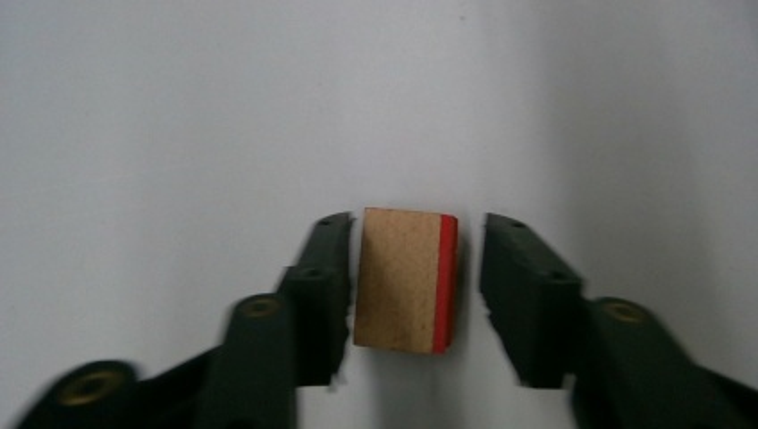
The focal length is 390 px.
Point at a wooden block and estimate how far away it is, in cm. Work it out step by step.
Pixel: (406, 274)
Endpoints: (401, 349), (411, 212)
Size in the image = √((411 − 401)² + (349 − 212)²) = 137 px
Physical size ≈ 3.5 cm
Distance from the camera = focal length × physical size / size in the image = 390 × 3.5 / 137 = 10.0 cm
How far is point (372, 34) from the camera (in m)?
0.13
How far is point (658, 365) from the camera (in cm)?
5.3
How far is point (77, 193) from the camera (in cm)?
12.7
